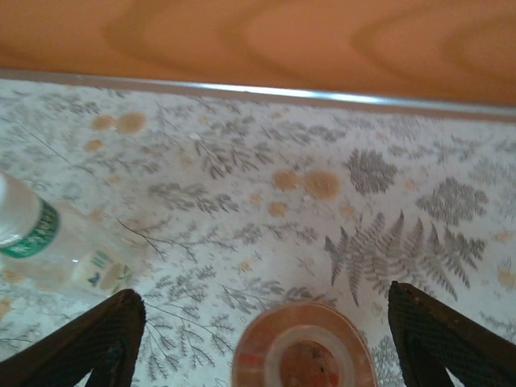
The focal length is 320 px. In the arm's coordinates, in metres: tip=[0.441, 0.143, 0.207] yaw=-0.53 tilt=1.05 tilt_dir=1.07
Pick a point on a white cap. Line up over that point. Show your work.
White cap: pixel (20, 205)
Going straight down, the gripper lands at: (271, 332)
Error right in the picture ~ -0.142 m
Error up in the picture ~ 0.069 m
Picture right, in the arm's axes = (cos(yaw), sin(yaw)) = (cos(-0.53), sin(-0.53)) = (0.863, -0.506)
Picture up, in the arm's axes = (-sin(yaw), cos(yaw)) = (0.506, 0.863)
Move = error right * picture right + error up * picture up = -0.142 * (0.863, -0.506) + 0.069 * (0.506, 0.863) = (-0.088, 0.131) m
Goal = tip + move = (0.441, 0.143) + (-0.088, 0.131) = (0.353, 0.274) m
Length of the move = sqrt((-0.088)**2 + 0.131**2) = 0.158 m
Lined up before moving (within 0.02 m)? 0.158 >= 0.02, so no
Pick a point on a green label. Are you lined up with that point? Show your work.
Green label: pixel (43, 233)
Going straight down, the gripper lands at: (271, 332)
Error right in the picture ~ -0.143 m
Error up in the picture ~ 0.064 m
Picture right, in the arm's axes = (cos(yaw), sin(yaw)) = (cos(-0.53), sin(-0.53)) = (0.863, -0.506)
Picture up, in the arm's axes = (-sin(yaw), cos(yaw)) = (0.506, 0.863)
Move = error right * picture right + error up * picture up = -0.143 * (0.863, -0.506) + 0.064 * (0.506, 0.863) = (-0.091, 0.128) m
Goal = tip + move = (0.441, 0.143) + (-0.091, 0.128) = (0.350, 0.271) m
Length of the move = sqrt((-0.091)**2 + 0.128**2) = 0.157 m
Lined up (within 0.02 m)? 0.157 >= 0.02, so no
